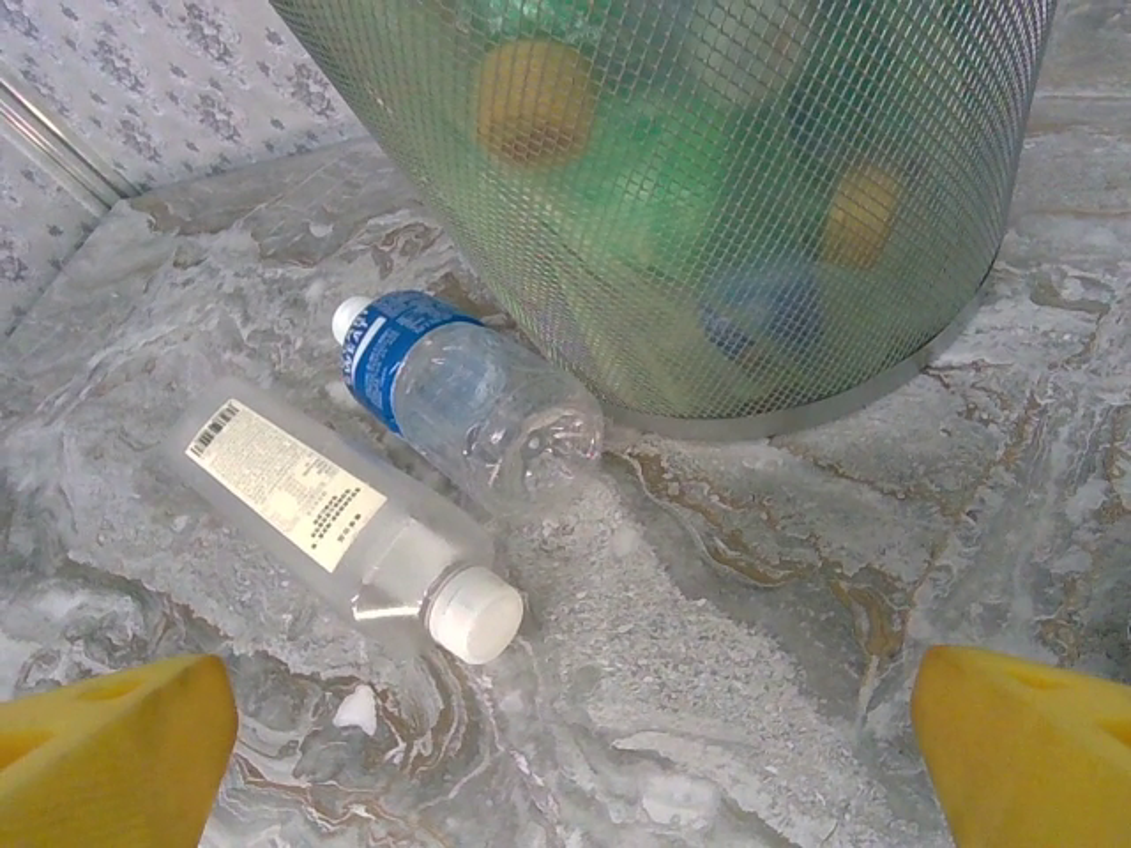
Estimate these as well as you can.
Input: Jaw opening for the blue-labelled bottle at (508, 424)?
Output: 6.0 cm
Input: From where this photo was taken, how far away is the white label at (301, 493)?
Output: 27.0 cm
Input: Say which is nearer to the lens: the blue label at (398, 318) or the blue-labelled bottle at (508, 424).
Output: the blue-labelled bottle
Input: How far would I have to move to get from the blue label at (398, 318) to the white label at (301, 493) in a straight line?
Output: 8.5 cm
